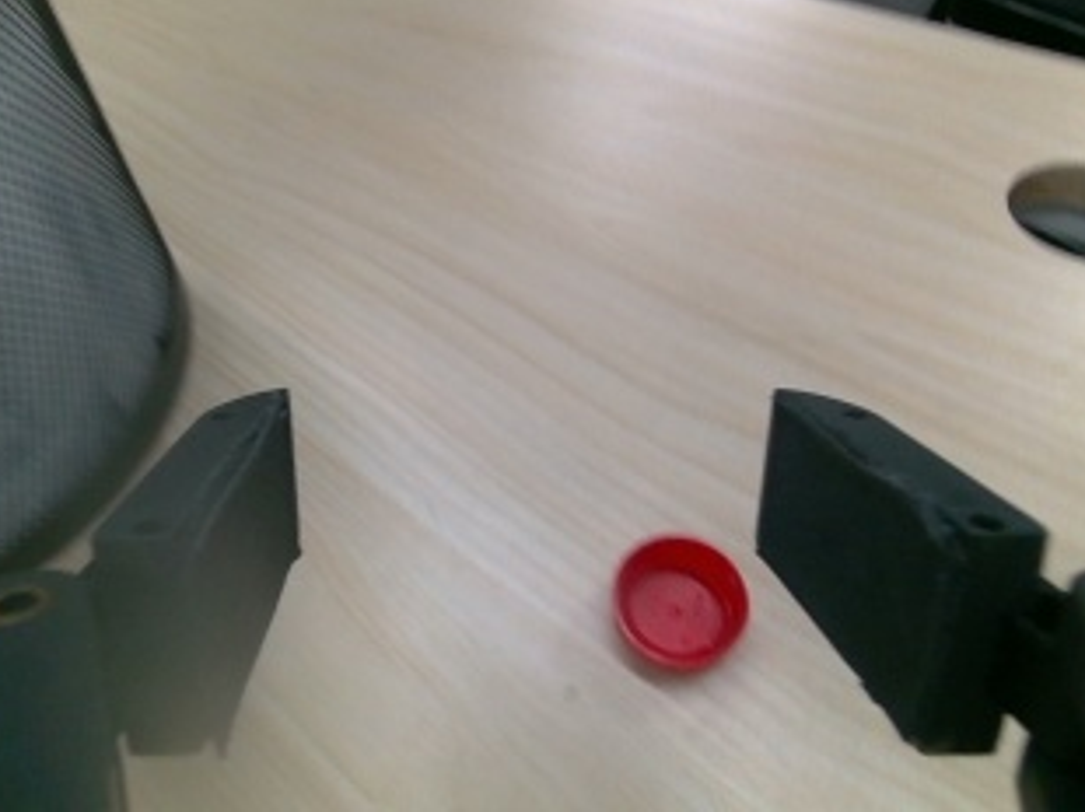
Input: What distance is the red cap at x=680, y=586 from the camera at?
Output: 19.7 centimeters
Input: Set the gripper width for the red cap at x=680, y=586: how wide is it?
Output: 3.2 centimeters
